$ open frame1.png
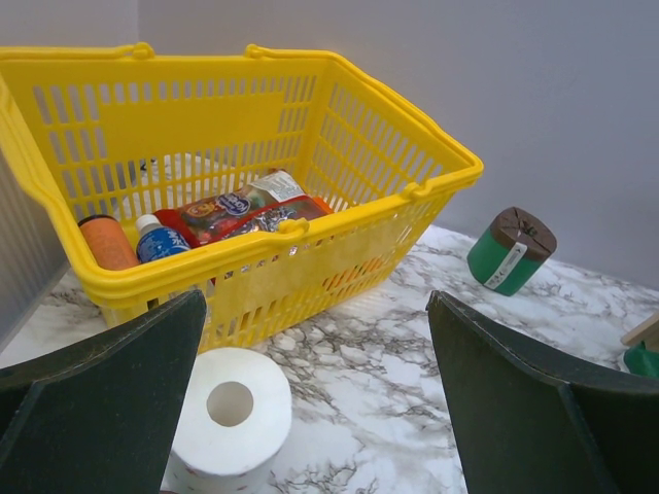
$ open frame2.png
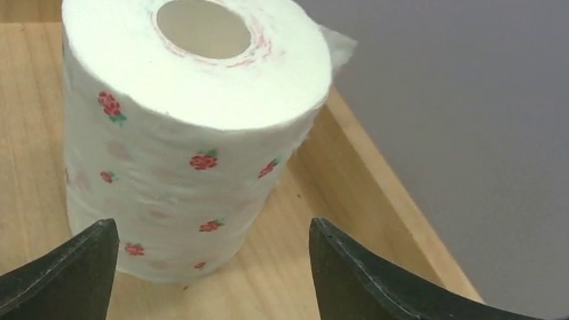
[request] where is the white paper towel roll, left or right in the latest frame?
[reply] Left.
